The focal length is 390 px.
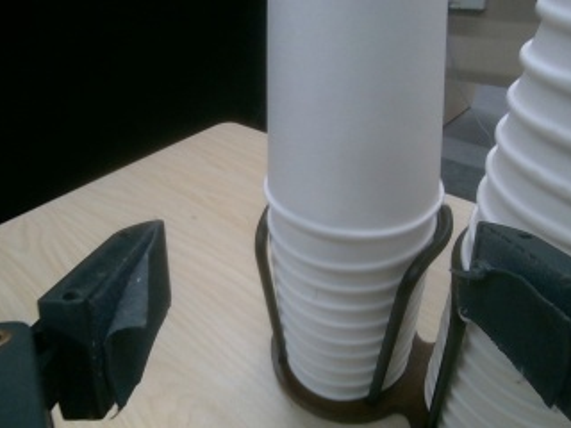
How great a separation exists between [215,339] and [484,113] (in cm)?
209.6

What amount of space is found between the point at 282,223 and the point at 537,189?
0.102m

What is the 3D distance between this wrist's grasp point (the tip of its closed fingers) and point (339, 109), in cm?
5.8

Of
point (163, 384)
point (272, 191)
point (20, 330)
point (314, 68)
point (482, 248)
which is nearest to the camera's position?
point (20, 330)

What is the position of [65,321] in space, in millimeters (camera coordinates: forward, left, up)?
(63, 36, -18)

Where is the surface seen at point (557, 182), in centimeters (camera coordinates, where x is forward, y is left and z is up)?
(11.8, -8.2, 0.9)

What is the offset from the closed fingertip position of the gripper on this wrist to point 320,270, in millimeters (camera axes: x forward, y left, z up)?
(67, -8, -19)

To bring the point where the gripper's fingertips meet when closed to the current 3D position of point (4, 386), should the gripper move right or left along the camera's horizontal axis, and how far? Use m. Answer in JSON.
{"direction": "left", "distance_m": 0.046}

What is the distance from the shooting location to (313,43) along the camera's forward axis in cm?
14.0

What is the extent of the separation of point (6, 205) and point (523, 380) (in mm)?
835

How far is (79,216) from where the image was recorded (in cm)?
45.4

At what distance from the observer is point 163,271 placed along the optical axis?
0.088m

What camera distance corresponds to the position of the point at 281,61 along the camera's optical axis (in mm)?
153

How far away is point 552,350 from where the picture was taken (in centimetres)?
6.9

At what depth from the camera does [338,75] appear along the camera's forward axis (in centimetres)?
14.1

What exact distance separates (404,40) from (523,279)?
9.5 cm

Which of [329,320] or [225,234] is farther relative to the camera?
[225,234]

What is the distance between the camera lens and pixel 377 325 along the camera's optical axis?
198 millimetres

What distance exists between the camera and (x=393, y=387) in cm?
25.0

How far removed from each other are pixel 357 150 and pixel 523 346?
92 millimetres

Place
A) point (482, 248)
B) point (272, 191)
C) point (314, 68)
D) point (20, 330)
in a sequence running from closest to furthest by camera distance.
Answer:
1. point (20, 330)
2. point (482, 248)
3. point (314, 68)
4. point (272, 191)

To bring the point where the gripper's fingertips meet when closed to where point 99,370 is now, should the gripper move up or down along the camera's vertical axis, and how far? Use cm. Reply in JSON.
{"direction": "down", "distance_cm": 2.0}

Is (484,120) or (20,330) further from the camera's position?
(484,120)

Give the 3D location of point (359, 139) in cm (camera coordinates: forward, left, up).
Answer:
(14.9, -2.8, 2.8)

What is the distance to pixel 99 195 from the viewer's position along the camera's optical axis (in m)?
0.489

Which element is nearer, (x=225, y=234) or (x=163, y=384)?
(x=163, y=384)

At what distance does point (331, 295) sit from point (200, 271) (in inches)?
8.15
